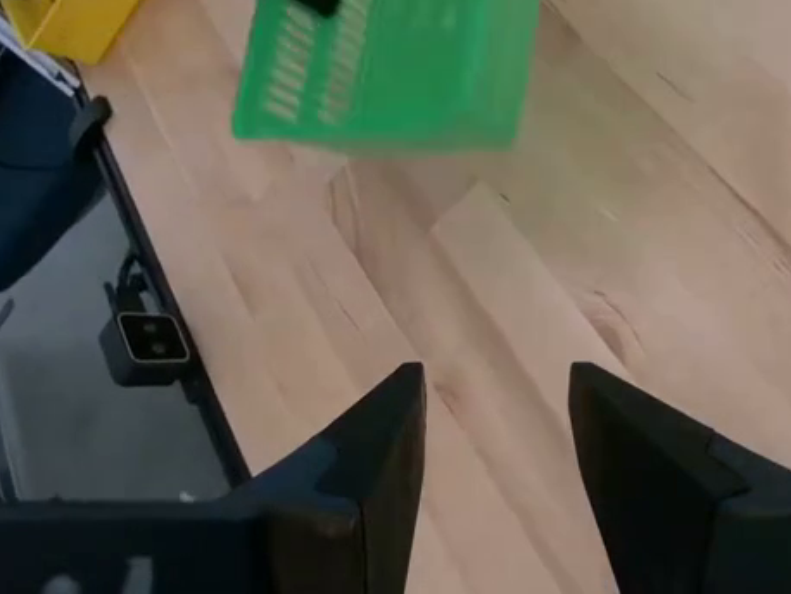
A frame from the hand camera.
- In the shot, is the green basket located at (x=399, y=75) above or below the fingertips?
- above
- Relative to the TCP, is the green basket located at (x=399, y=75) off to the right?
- no
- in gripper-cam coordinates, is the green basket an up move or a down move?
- up
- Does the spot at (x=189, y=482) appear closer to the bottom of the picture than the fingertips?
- yes
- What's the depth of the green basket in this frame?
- 27.5 centimeters
